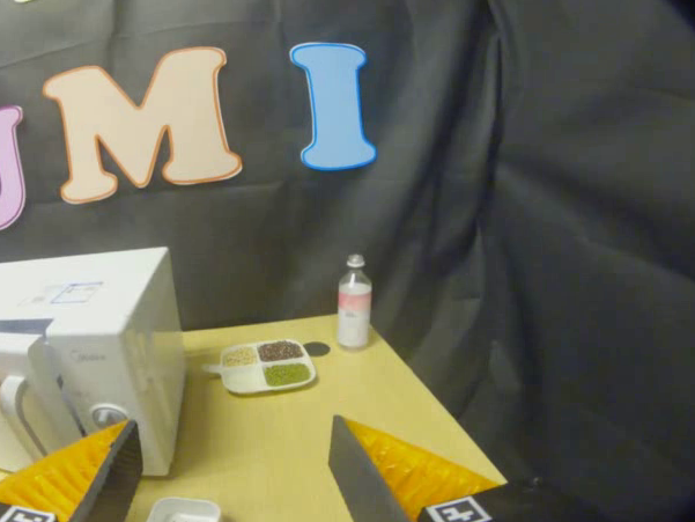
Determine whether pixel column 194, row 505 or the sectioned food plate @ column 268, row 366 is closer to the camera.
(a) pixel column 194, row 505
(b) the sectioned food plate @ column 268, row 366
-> a
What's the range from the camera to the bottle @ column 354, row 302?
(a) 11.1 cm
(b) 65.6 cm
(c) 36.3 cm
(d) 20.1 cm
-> b
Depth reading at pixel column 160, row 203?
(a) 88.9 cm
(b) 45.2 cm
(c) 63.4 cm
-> c
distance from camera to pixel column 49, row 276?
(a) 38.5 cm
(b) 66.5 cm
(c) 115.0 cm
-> a
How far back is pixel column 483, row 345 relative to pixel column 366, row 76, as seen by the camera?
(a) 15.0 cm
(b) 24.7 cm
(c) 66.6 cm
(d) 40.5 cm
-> b
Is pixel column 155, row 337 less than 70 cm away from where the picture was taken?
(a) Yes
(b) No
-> a
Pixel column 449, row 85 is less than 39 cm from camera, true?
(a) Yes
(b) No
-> b
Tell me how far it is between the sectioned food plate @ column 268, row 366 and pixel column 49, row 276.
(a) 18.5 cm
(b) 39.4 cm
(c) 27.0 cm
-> b
